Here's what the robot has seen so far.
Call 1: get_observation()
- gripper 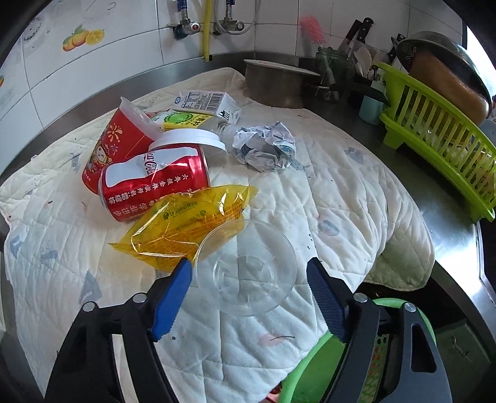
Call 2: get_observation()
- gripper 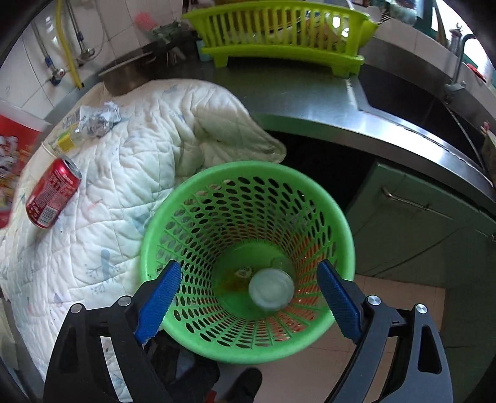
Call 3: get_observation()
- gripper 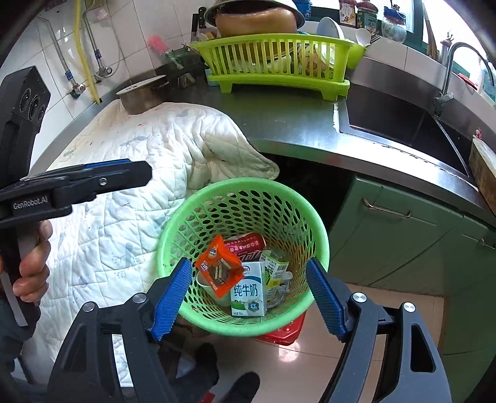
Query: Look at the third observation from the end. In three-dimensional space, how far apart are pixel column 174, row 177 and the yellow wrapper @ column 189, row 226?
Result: 2.2 in
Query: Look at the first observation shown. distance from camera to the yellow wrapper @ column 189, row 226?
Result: 5.2 in
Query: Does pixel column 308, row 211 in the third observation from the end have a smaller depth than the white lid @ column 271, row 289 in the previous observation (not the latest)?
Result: yes
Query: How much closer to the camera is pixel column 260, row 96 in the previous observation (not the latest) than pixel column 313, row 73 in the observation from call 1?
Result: 3.6 in
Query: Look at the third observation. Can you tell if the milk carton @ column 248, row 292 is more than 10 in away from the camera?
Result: yes
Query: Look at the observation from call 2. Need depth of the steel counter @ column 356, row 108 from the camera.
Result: 9.6 in
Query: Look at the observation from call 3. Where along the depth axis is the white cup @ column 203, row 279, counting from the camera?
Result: 13.9 in
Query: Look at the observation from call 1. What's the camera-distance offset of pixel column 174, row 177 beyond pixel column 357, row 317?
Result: 3.9 in
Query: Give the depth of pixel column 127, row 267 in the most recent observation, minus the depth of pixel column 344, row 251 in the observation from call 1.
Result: 3.1 in
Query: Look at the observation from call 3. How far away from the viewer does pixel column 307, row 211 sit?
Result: 11.9 in
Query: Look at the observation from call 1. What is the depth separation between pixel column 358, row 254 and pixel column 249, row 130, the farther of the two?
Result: 1.4 in
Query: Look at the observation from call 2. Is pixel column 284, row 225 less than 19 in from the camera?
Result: yes
